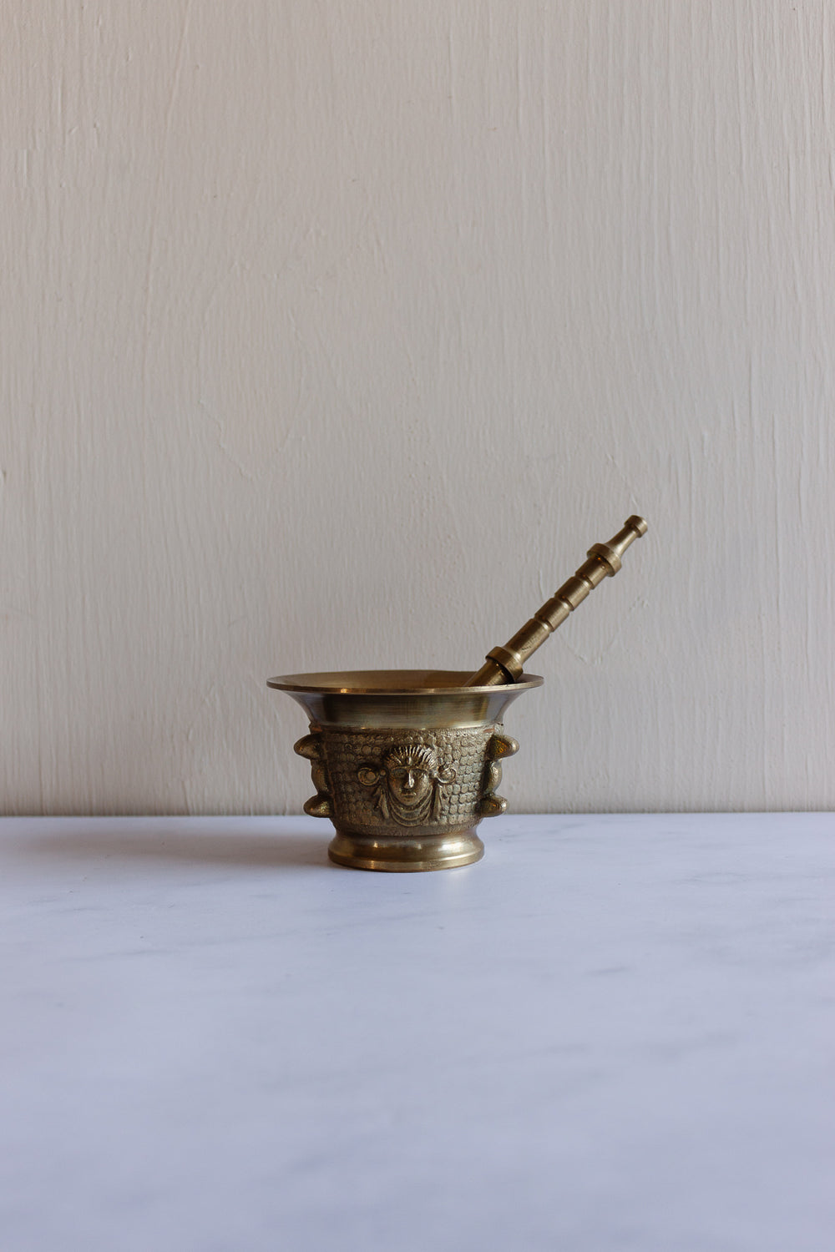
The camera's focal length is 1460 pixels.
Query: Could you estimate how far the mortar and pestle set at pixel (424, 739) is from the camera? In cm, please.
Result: 60.2 centimetres
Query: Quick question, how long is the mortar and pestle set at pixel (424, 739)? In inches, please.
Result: 7.4 inches
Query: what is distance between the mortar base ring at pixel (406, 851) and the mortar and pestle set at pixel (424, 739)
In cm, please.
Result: 5.2 centimetres
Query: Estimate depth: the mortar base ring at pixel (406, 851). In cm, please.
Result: 61.8 centimetres
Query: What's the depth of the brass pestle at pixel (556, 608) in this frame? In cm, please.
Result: 65.1 centimetres
